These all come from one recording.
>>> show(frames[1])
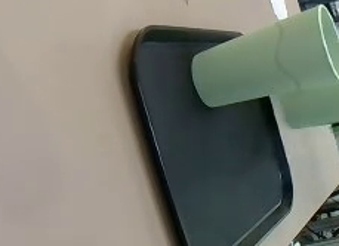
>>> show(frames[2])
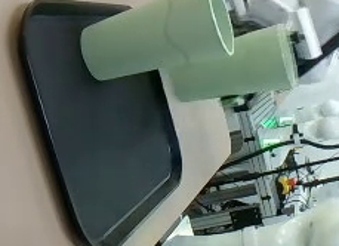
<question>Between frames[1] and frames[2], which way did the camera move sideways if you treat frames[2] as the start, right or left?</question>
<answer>left</answer>
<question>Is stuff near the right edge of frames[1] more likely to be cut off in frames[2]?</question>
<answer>no</answer>
